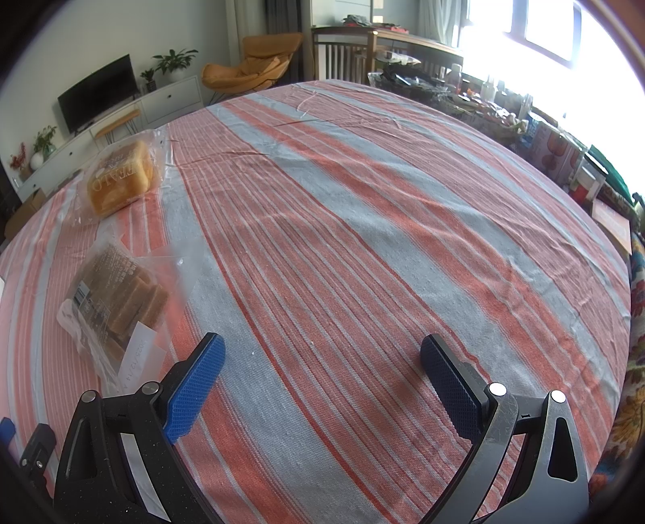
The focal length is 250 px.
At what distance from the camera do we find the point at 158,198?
0.632 feet

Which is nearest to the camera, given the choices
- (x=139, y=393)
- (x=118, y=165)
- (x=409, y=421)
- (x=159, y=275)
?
(x=139, y=393)

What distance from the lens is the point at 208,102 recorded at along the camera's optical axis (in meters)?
1.971

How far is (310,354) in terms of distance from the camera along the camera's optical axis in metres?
0.112

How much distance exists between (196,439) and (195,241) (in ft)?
0.411

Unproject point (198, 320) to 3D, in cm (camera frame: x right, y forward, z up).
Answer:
(-6.6, 12.2, -2.9)

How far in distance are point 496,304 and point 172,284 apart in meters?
0.201

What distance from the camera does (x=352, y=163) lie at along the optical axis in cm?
20.9

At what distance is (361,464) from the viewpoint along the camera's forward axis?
0.263ft

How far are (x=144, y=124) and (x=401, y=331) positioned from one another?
9.056ft

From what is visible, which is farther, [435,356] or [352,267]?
[352,267]

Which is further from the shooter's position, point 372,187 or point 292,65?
point 292,65

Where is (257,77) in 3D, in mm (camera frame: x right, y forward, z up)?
(-411, 1269, 1266)

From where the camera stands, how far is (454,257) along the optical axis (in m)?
0.145

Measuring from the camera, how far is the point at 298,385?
10.3 cm

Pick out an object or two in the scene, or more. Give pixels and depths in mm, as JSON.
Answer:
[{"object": "bar bag", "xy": [117, 298], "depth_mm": 107}, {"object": "bread bag", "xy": [119, 177], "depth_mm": 168}]

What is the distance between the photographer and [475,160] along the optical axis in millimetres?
229

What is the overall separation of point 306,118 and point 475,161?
0.720ft
